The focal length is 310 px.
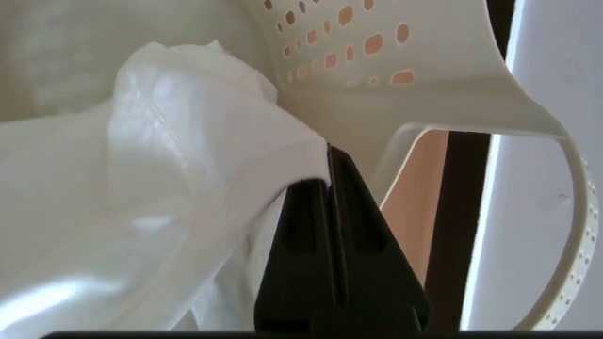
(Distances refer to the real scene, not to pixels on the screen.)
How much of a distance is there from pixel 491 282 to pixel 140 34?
0.60 m

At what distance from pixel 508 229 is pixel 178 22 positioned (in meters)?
0.55

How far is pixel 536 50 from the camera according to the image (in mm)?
469

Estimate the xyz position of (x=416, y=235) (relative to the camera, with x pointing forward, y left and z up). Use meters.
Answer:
(0.552, -0.211, -0.117)

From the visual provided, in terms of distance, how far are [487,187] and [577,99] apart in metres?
0.17

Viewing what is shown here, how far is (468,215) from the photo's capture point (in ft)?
1.71

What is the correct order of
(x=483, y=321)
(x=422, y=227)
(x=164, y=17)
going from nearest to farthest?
1. (x=164, y=17)
2. (x=483, y=321)
3. (x=422, y=227)

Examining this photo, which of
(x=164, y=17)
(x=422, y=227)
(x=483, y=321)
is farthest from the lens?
(x=422, y=227)

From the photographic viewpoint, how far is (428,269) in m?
0.57

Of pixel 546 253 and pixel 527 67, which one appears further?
pixel 527 67

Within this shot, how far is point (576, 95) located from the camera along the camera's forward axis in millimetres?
408

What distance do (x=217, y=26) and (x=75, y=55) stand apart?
16.5 cm

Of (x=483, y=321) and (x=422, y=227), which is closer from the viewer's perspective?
(x=483, y=321)

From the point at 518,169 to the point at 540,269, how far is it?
0.479 ft

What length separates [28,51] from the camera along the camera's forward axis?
1.053 ft

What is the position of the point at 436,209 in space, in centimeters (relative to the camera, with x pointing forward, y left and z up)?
(56.8, -25.4, -7.2)

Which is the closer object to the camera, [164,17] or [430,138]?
[164,17]

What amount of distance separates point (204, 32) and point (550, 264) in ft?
1.78

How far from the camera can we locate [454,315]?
0.51 meters

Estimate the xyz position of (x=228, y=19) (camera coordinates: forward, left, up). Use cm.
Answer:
(39.6, 9.2, 19.6)

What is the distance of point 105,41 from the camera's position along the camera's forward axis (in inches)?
13.89

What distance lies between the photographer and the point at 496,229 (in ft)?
1.58

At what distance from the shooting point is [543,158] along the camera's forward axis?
0.43 metres
